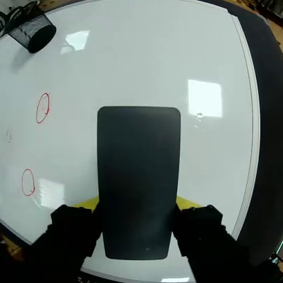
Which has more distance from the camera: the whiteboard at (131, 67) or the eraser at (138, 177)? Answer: The whiteboard
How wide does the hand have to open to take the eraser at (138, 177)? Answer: Roughly 4.8 cm
